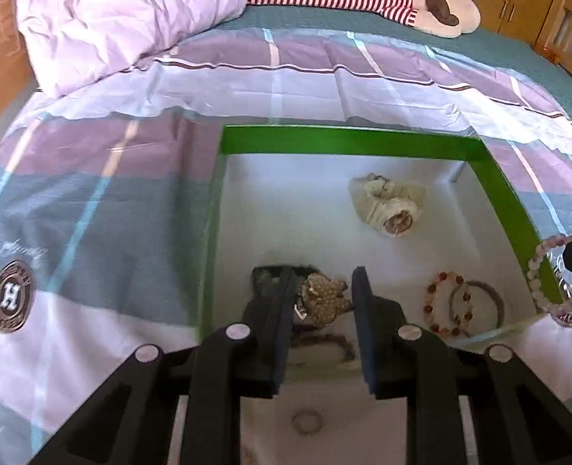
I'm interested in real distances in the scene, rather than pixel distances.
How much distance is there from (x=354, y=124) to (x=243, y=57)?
0.882 feet

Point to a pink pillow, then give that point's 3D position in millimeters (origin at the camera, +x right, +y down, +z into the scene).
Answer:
(124,0), at (-319, -409, 375)

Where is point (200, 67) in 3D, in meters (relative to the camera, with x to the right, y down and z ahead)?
(-0.159, -0.282, 0.459)

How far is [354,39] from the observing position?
57.1 centimetres

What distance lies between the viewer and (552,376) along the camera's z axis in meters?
0.19

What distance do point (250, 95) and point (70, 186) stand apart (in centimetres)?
28.4

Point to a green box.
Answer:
(498,176)

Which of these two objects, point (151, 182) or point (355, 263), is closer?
point (355, 263)

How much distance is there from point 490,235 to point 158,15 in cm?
64.8

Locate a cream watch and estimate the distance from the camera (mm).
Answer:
(388, 205), 259 mm

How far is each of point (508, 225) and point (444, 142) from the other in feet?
0.37

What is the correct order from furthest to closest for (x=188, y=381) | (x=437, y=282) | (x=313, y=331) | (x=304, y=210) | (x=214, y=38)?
1. (x=214, y=38)
2. (x=304, y=210)
3. (x=437, y=282)
4. (x=313, y=331)
5. (x=188, y=381)

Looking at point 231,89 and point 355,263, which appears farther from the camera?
point 231,89

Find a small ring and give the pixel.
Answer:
(307,421)

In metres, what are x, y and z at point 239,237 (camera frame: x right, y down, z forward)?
(-0.043, 0.005, 0.279)

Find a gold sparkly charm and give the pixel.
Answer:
(321, 301)

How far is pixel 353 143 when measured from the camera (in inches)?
11.01

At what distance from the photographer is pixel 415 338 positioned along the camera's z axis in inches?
2.91

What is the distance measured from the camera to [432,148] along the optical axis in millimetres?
285

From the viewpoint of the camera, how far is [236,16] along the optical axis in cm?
61.7

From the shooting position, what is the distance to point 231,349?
7.5 centimetres

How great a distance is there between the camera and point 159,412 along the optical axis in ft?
0.20
